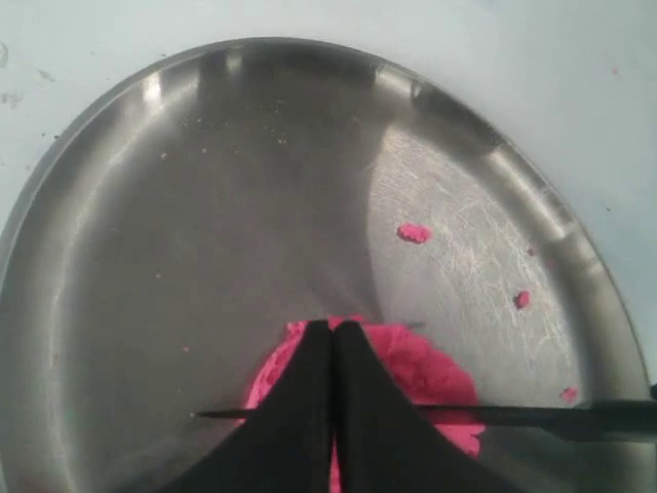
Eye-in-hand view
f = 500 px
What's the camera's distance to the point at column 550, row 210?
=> 26.3 cm, roughly.
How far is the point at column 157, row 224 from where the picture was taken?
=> I'd estimate 17.5 cm.
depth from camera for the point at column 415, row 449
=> Roughly 6.8 cm.
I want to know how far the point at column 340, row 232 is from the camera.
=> 21.0 cm.
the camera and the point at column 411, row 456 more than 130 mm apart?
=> no
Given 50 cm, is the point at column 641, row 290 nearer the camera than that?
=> yes
